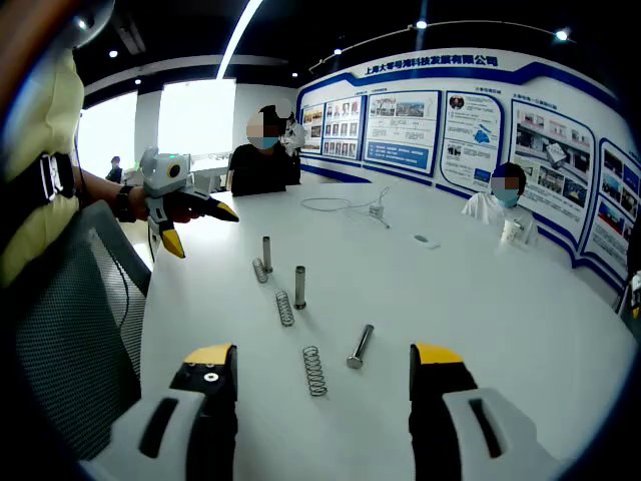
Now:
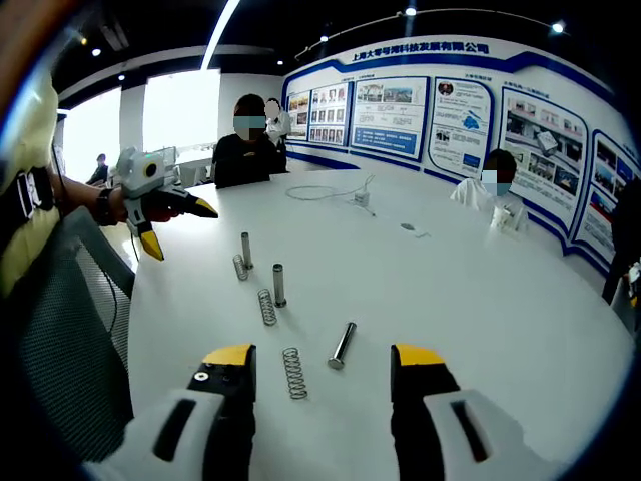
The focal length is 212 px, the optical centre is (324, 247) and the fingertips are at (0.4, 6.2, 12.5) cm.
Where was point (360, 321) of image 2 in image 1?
[376, 323]
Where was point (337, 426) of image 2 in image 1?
[354, 424]
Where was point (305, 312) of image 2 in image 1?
[324, 313]
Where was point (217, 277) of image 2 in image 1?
[236, 278]
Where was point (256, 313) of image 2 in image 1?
[274, 314]
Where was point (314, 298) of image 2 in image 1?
[332, 301]
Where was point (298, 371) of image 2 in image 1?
[318, 369]
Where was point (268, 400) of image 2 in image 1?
[286, 397]
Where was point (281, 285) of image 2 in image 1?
[302, 287]
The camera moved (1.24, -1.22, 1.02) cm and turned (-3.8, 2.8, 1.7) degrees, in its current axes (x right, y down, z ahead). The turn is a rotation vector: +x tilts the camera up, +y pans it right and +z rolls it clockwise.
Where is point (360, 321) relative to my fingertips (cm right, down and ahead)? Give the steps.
Same point in image 1: (376, 323)
Lens distortion: too large to triangulate
Depth by eye ≈ 24.2 cm
Right of the camera ≈ 4.4 cm
Down from the camera ≈ 9.0 cm
Offset = (right, down, depth) - fingertips = (4.4, 9.0, 24.2) - (0.4, 6.2, 12.5) = (4.0, 2.8, 11.7) cm
Between the fingers? no
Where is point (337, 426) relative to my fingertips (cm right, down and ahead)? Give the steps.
Same point in image 1: (354, 424)
Lens distortion: too large to triangulate
Depth by eye ≈ 13.1 cm
Right of the camera ≈ 1.1 cm
Down from the camera ≈ 15.1 cm
Offset = (right, down, depth) - fingertips = (1.1, 15.1, 13.1) - (0.4, 6.2, 12.5) = (0.7, 8.9, 0.6) cm
Between the fingers? no
